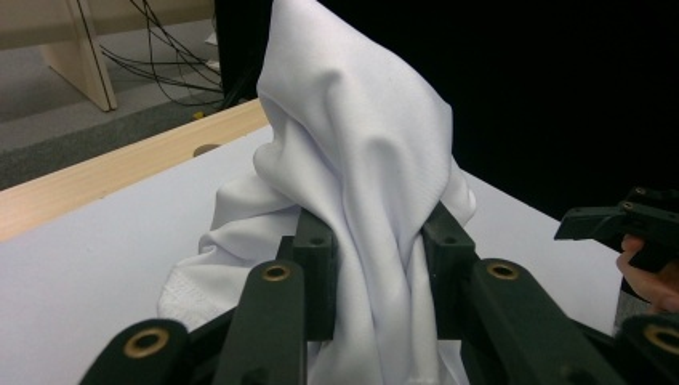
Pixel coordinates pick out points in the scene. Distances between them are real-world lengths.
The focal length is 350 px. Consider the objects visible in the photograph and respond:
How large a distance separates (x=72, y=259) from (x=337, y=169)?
35.1 cm

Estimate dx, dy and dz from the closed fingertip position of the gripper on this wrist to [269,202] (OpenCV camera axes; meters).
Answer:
(-0.036, -0.004, 0.018)

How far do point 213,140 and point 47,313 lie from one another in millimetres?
303

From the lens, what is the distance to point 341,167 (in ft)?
0.30

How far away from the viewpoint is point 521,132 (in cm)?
79.8

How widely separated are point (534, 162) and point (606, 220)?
0.65 metres

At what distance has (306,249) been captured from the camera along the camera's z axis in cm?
7.8

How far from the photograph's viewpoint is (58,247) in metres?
0.33

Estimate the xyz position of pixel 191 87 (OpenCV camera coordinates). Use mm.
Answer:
(-793, -564, 1851)

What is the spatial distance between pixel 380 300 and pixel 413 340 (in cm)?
1.2

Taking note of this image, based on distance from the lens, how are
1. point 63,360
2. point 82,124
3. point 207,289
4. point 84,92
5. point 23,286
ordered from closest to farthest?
point 207,289 < point 63,360 < point 23,286 < point 82,124 < point 84,92

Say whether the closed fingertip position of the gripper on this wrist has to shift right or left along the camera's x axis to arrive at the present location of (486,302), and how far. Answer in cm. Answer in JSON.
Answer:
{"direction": "right", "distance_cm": 1.7}

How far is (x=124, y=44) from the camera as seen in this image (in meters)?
2.04

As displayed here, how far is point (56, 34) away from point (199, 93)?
624mm

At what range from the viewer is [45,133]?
1432 millimetres

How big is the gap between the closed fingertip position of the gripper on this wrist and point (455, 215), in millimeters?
31

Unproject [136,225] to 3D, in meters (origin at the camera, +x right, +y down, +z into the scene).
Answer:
(-0.215, 0.034, 0.367)

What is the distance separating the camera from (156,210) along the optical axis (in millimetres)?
386

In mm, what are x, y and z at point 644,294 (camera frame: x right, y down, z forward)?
(212, 70, 240)

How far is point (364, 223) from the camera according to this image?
87 mm

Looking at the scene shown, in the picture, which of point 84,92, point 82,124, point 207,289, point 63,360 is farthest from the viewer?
point 84,92

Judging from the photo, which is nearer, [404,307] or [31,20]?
[404,307]

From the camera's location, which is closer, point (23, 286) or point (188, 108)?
point (23, 286)

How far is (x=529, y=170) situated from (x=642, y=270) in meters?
0.63

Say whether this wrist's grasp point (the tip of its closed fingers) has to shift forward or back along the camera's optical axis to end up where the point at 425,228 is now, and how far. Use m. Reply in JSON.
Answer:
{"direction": "back", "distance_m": 0.027}

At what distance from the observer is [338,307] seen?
0.09 metres

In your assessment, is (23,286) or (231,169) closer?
(23,286)
